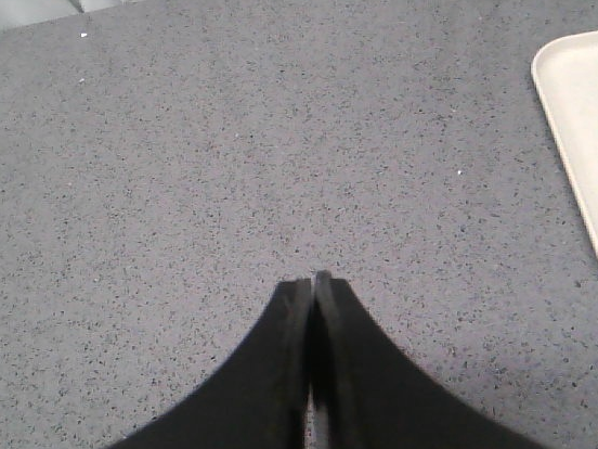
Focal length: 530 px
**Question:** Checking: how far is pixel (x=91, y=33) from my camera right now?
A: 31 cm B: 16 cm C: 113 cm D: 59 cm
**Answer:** D

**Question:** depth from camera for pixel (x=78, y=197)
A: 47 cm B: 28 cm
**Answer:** A

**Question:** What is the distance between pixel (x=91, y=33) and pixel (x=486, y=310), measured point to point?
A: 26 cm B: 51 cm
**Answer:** B

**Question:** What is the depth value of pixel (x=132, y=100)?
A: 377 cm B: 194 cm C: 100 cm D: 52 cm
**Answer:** D

